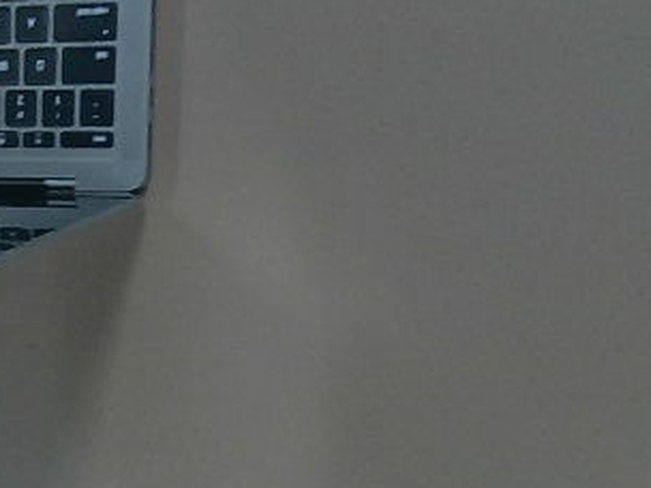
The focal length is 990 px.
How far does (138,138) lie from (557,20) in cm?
17.7

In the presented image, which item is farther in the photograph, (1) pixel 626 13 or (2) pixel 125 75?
(2) pixel 125 75

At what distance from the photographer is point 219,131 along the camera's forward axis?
43.0 centimetres

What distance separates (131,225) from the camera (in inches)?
17.31

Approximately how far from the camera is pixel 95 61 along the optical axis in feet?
1.432

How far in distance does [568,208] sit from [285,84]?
0.126 meters

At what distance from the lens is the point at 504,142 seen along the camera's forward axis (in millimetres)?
400

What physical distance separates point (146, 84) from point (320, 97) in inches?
2.99

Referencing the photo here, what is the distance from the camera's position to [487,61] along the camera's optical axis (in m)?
0.402

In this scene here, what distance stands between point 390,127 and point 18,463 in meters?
0.231

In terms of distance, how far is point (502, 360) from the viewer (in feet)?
1.303

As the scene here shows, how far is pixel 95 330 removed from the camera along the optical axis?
1.454 feet

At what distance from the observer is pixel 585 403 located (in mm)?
388

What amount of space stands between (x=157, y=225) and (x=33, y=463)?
0.420 ft

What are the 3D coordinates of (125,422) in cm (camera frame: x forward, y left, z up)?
(43.8, 9.1, -8.1)

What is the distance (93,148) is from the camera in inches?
17.17

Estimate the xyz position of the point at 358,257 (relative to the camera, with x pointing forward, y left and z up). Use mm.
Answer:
(413, -13, -6)

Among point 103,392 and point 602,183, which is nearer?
point 602,183

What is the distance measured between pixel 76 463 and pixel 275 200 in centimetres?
15.3

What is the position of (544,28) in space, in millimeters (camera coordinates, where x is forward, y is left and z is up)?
(397, -83, 82)
